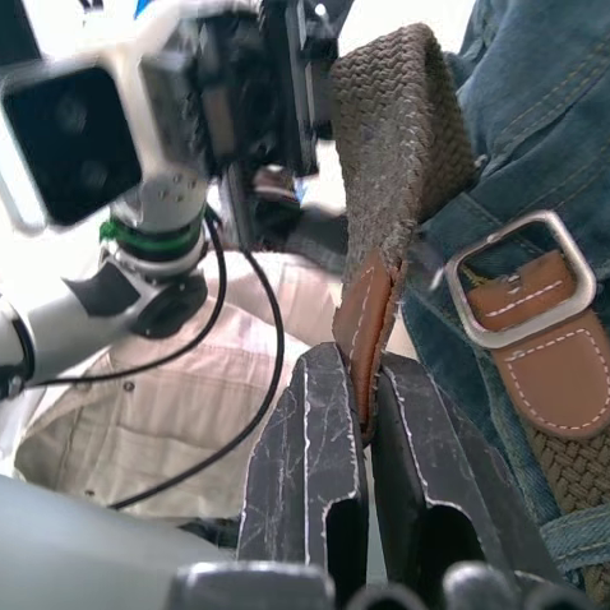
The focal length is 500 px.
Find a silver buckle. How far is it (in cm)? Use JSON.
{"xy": [489, 338], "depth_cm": 16.1}
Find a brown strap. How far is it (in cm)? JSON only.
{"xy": [403, 147], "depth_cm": 10.3}
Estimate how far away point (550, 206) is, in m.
0.188
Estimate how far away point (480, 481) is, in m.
0.064
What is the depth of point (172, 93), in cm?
15.3
